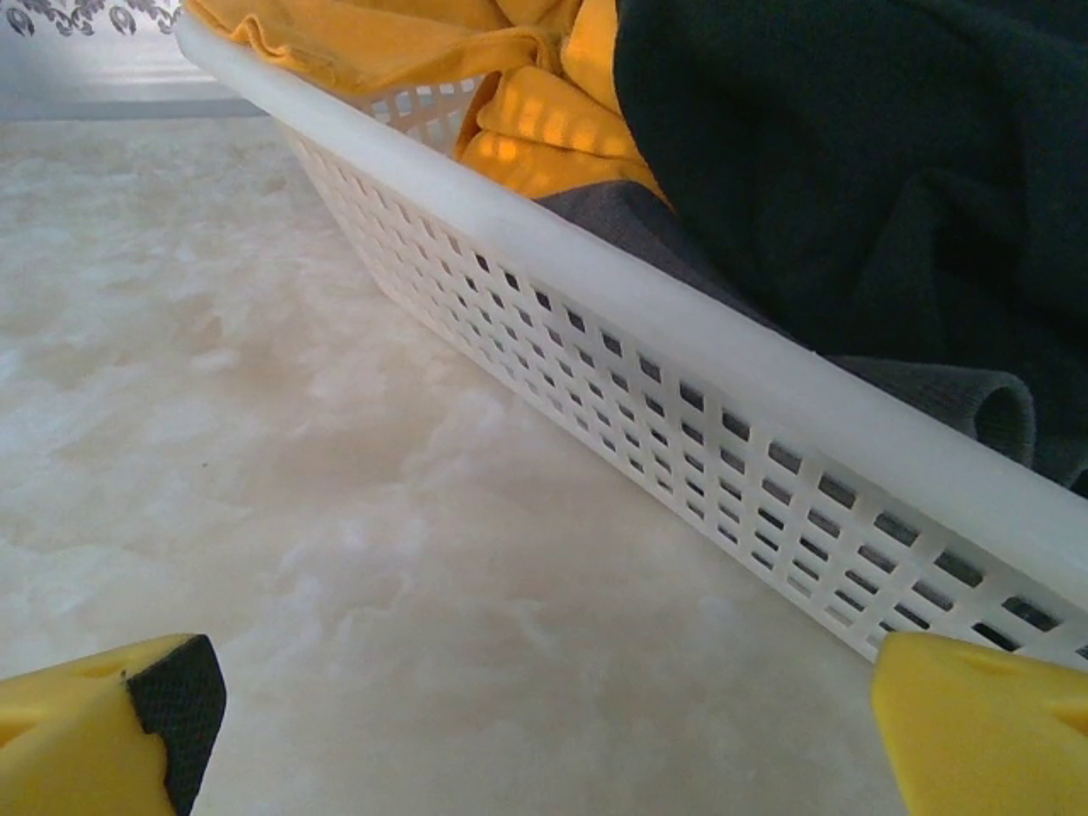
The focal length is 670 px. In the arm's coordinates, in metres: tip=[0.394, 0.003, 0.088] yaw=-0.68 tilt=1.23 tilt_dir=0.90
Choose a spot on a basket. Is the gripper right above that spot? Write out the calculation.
Basket: at (680, 332)
Where the gripper would land: (557, 815)
Offset right in the picture ≈ 0.021 m
Offset up in the picture ≈ 0.040 m
Picture right, in the arm's axes = (cos(yaw), sin(yaw)) = (cos(-0.68), sin(-0.68)) = (0.778, -0.629)
Picture up, in the arm's axes = (-sin(yaw), cos(yaw)) = (0.629, 0.778)
Move = offset right × picture right + offset up × picture up = 0.021 × (0.778, -0.629) + 0.040 × (0.629, 0.778) = (0.041, 0.018) m
New position = tip + move = (0.394, 0.003) + (0.041, 0.018) = (0.435, 0.021) m
Length of the move = √(0.041² + 0.018²) = 0.045 m
Lined up (within 0.02 m)? 0.045 ≥ 0.02, so no
